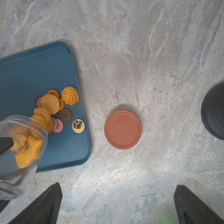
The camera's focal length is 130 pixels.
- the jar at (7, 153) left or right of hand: Left.
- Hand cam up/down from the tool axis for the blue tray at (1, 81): Up.
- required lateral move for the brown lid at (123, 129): Right.
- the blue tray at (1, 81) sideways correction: Left: 295 mm.
